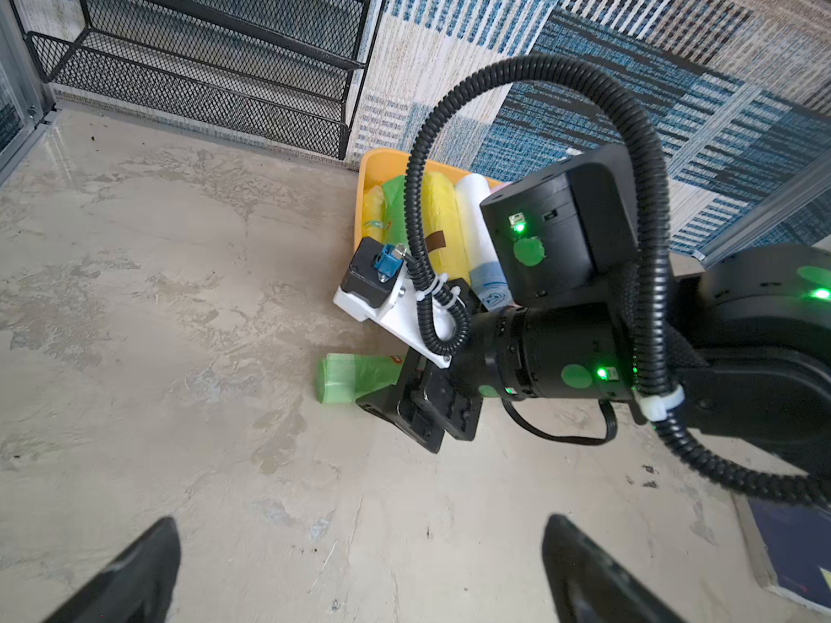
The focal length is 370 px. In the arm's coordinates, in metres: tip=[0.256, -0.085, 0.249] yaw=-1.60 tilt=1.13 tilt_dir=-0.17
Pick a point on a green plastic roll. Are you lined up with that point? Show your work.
Green plastic roll: pixel (349, 375)
Spot straight below the gripper: (273, 587)
Offset right in the picture: about 0.046 m
Offset up in the picture: about 0.157 m
Picture right, in the arm's axes = (cos(yaw), sin(yaw)) = (cos(-1.60), sin(-1.60)) = (-0.029, -1.000)
Picture up, in the arm's axes = (-sin(yaw), cos(yaw)) = (1.000, -0.029)
Move = offset right * picture right + offset up * picture up = 0.046 * (-0.029, -1.000) + 0.157 * (1.000, -0.029) = (0.156, -0.051) m
New position = tip + move = (0.256, -0.085) + (0.156, -0.051) = (0.412, -0.136) m
Distance to move = sqrt(0.156^2 + (-0.051)^2) = 0.164 m
Lined up (within 0.02 m)? 0.164 >= 0.02, so no
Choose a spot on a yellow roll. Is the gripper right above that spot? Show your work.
Yellow roll: pixel (441, 218)
Spot straight below the gripper: (273, 587)
Offset right in the picture: about 0.116 m
Offset up in the picture: about 0.287 m
Picture right, in the arm's axes = (cos(yaw), sin(yaw)) = (cos(-1.60), sin(-1.60)) = (-0.029, -1.000)
Picture up, in the arm's axes = (-sin(yaw), cos(yaw)) = (1.000, -0.029)
Move = offset right * picture right + offset up * picture up = 0.116 * (-0.029, -1.000) + 0.287 * (1.000, -0.029) = (0.284, -0.124) m
New position = tip + move = (0.256, -0.085) + (0.284, -0.124) = (0.540, -0.209) m
Distance to move = sqrt(0.284^2 + (-0.124)^2) = 0.310 m
Lined up (within 0.02 m)? 0.310 >= 0.02, so no
